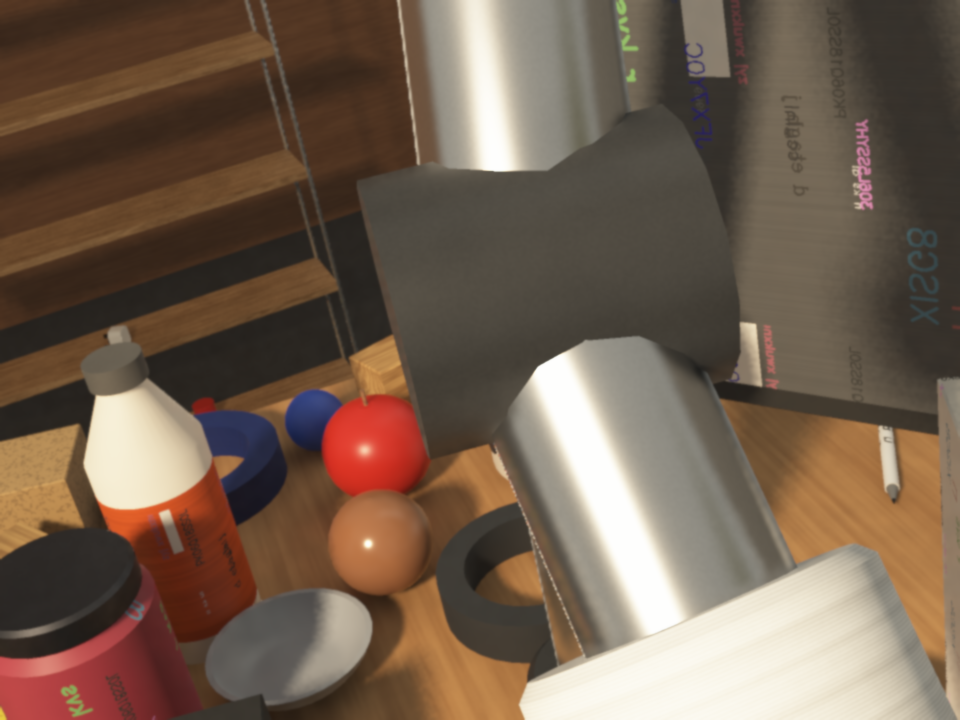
| pixel column 192, row 267 to the bowl at column 290, row 648 straight line (millimetres) | 2990 |
| front-most of the ball at column 310, row 417, pixel column 145, row 442 | pixel column 145, row 442 |
| pixel column 192, row 267 distance to camera (millimetres) | 3597 |
| pixel column 98, row 81 or the bottle at column 165, row 498 farther away | pixel column 98, row 81 |
| pixel column 729, row 491 vs the bowl at column 290, row 648 farther | bowl at column 290, row 648 |
| front-most of pixel column 662, row 550, pixel column 172, row 583 | pixel column 662, row 550 |
